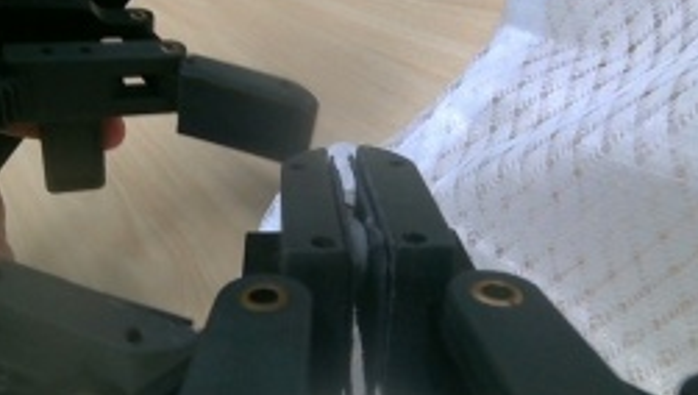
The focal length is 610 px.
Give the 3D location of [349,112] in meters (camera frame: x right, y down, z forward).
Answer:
(-0.001, -0.031, 0.217)

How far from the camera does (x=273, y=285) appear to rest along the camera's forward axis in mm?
71

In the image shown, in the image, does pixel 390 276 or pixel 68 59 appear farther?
pixel 68 59

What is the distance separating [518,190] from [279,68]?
0.128 m

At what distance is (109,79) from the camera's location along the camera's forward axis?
0.156m

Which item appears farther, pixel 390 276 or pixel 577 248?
pixel 577 248

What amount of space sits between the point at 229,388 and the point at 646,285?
0.110 m

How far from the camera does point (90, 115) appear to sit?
160mm

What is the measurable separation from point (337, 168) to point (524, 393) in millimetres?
55

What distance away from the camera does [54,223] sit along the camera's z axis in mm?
299

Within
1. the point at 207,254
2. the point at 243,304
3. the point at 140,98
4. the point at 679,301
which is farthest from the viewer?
the point at 207,254

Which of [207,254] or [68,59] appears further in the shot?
[207,254]

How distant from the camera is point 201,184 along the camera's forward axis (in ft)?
0.805

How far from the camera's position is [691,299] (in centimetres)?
13.1

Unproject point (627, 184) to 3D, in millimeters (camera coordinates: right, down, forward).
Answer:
(62, -3, 142)

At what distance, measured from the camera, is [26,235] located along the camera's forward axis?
0.310 m

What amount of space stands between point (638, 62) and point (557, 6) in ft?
0.081

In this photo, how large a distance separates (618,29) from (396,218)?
10.6 cm

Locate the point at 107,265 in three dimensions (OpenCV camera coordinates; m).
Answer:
(-0.107, 0.030, 0.258)

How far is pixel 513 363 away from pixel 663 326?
89mm

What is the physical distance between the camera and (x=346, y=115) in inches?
8.54

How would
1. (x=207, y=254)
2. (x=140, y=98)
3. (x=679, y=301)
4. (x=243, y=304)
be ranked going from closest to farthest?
1. (x=243, y=304)
2. (x=679, y=301)
3. (x=140, y=98)
4. (x=207, y=254)

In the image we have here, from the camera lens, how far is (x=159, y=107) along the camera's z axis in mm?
169
